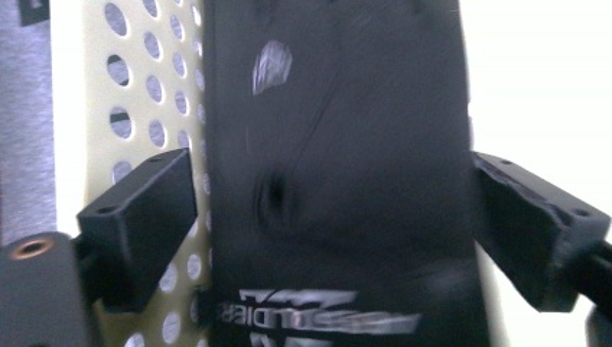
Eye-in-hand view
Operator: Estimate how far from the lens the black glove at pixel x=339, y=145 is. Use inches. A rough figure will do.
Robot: 5 inches.
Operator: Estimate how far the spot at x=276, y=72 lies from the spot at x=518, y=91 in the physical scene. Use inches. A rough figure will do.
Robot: 4 inches.
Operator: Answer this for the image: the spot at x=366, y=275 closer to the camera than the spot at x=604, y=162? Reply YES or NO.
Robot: YES.
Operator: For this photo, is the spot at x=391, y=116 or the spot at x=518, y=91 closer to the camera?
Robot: The spot at x=391, y=116.
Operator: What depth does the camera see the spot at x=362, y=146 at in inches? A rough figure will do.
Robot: 5 inches.
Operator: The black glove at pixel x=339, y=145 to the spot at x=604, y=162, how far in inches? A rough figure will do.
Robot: 4 inches.
